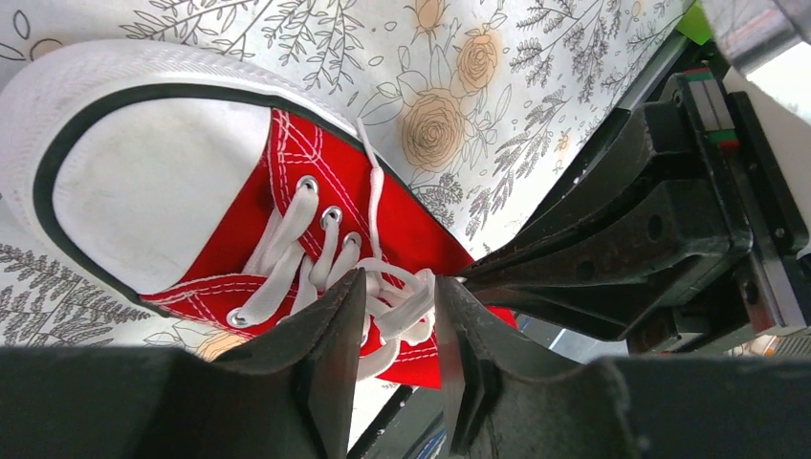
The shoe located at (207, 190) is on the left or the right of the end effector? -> Left.
